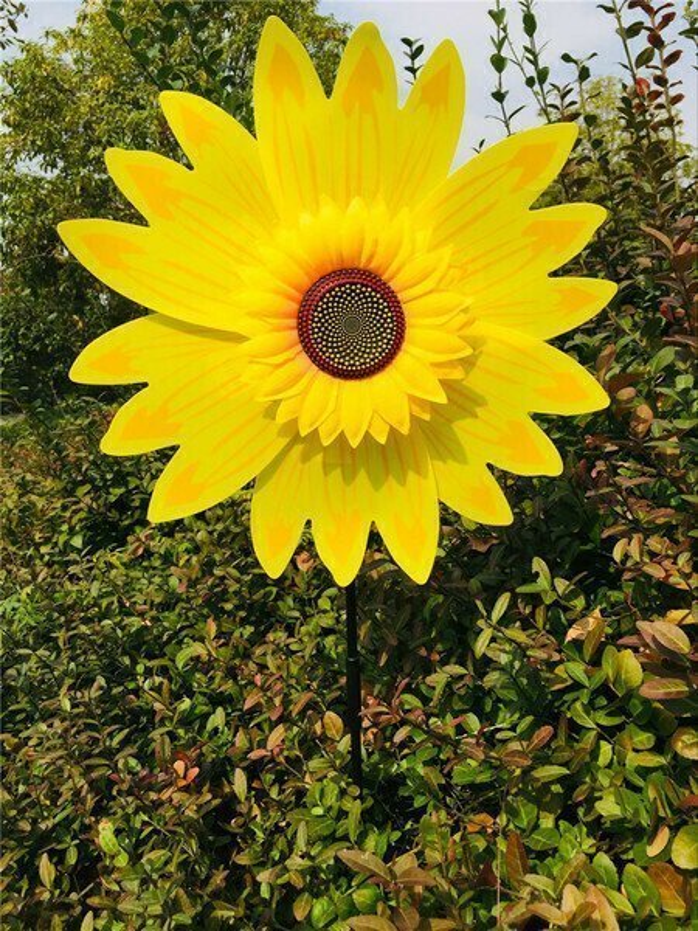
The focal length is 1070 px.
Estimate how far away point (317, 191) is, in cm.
70.9
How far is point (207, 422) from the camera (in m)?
0.718
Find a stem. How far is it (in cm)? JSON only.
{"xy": [352, 685], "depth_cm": 81.5}
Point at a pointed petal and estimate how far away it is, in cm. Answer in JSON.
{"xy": [289, 121], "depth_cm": 70.6}
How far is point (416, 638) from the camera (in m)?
1.006
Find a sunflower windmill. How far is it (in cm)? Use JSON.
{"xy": [345, 309], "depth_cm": 69.4}
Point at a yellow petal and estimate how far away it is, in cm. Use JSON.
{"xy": [155, 273], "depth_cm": 71.3}
